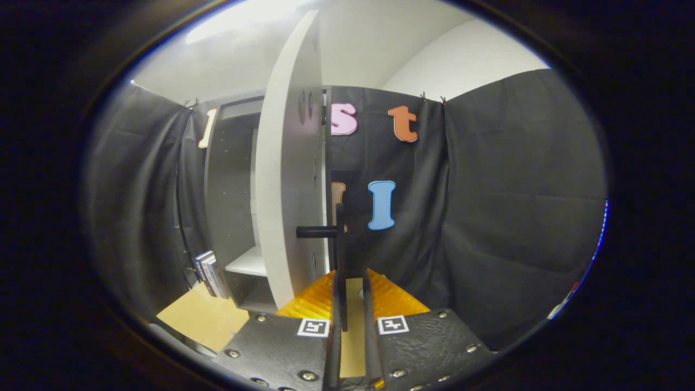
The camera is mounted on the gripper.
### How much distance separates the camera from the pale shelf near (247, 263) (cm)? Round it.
50 cm

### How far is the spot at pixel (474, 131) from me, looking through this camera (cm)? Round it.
71 cm

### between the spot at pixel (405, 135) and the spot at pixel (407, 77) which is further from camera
the spot at pixel (407, 77)

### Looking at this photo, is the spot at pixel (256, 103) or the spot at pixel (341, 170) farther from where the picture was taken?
the spot at pixel (341, 170)

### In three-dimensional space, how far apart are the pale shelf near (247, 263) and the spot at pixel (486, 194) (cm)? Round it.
107 cm

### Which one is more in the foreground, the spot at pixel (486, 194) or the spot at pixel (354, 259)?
the spot at pixel (486, 194)

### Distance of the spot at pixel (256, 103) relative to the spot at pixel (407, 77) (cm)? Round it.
152 cm

